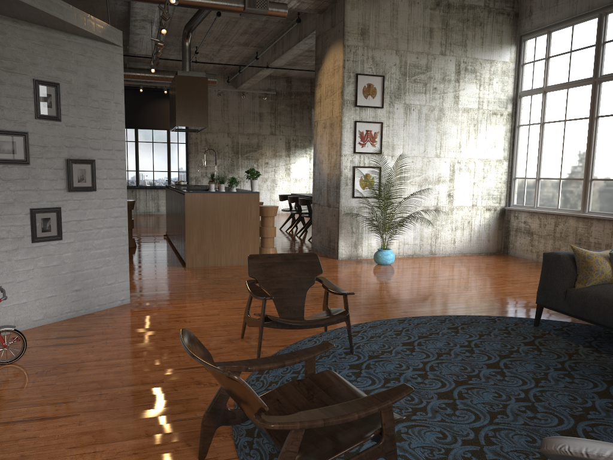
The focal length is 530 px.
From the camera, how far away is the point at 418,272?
8721 mm

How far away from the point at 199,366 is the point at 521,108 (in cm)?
889

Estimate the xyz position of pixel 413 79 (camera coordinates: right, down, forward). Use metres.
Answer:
(2.00, -3.13, 9.90)

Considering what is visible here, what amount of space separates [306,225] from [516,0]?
6808 mm

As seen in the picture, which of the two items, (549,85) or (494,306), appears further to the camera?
(549,85)

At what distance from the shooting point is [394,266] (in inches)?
367

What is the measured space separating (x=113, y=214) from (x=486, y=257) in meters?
7.35

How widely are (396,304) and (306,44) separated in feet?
27.8

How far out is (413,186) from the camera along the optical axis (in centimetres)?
1020

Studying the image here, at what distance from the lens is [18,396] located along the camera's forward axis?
371 centimetres

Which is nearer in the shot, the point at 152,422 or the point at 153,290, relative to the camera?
the point at 152,422

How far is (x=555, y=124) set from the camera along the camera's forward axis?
9.74m

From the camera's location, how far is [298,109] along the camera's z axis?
67.9ft

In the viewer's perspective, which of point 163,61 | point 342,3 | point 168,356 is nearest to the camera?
point 168,356

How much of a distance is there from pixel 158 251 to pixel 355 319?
5834mm

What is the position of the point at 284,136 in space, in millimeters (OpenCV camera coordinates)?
(-874, -4292, 20666)

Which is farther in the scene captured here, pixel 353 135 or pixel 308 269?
pixel 353 135

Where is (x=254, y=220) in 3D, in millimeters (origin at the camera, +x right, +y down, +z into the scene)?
(-884, -461, 9054)

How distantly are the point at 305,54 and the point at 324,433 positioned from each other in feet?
50.9

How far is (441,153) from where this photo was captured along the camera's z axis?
10297 mm

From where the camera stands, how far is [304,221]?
14.5 metres

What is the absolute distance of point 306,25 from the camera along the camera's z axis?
476 inches

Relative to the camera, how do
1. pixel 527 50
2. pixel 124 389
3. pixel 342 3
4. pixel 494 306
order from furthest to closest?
pixel 527 50
pixel 342 3
pixel 494 306
pixel 124 389
